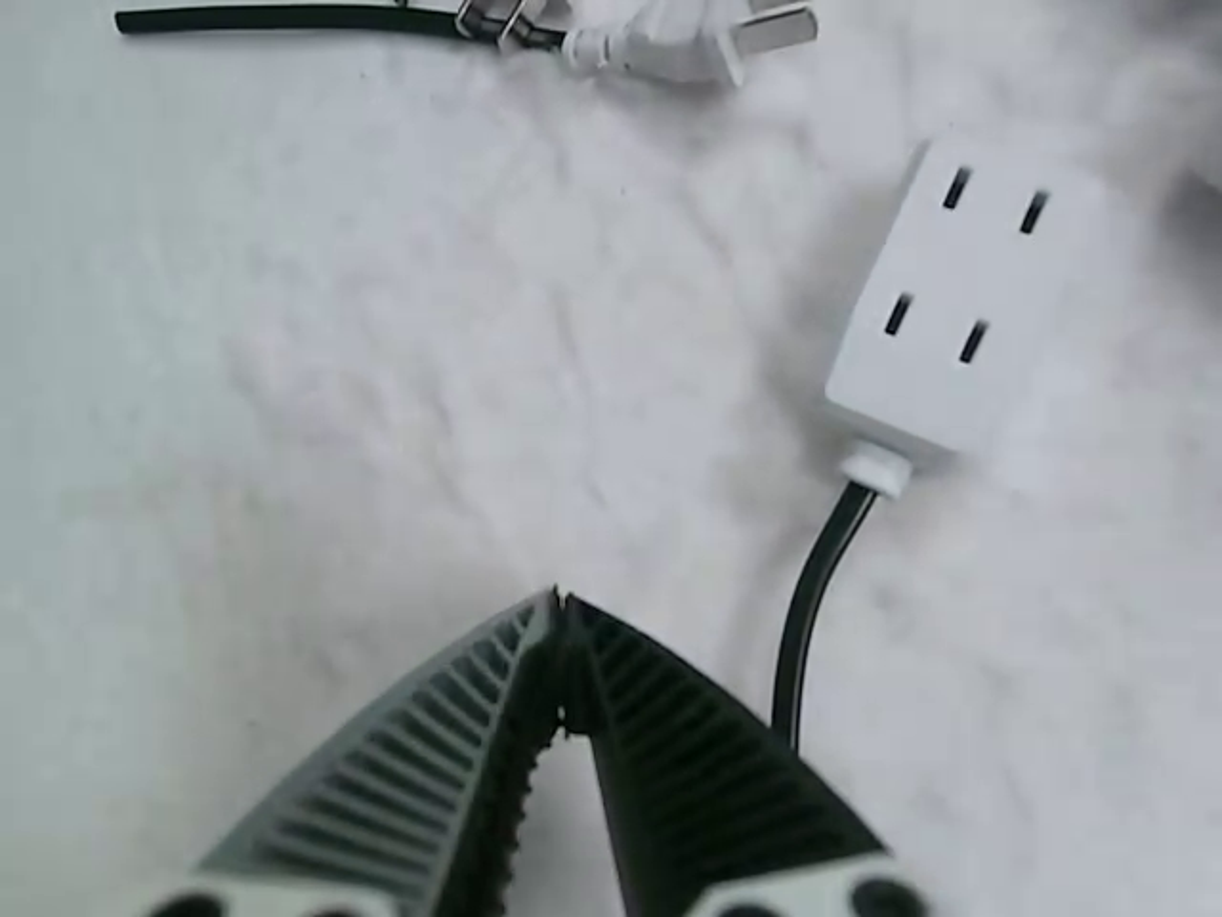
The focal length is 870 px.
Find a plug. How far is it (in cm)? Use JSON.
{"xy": [680, 39], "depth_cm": 14.6}
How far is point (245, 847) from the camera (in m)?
0.084
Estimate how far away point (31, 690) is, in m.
0.185
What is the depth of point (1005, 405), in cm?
12.1
